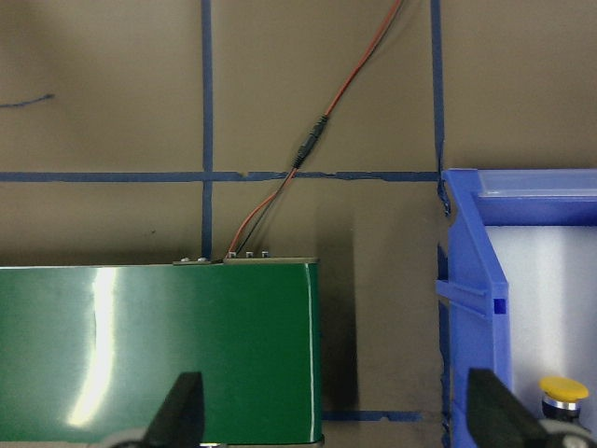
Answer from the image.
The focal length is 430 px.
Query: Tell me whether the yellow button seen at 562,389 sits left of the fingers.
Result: No
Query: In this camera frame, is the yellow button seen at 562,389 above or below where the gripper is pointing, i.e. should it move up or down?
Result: Down
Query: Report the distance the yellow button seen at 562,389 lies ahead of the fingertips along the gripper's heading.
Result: 20.5 cm
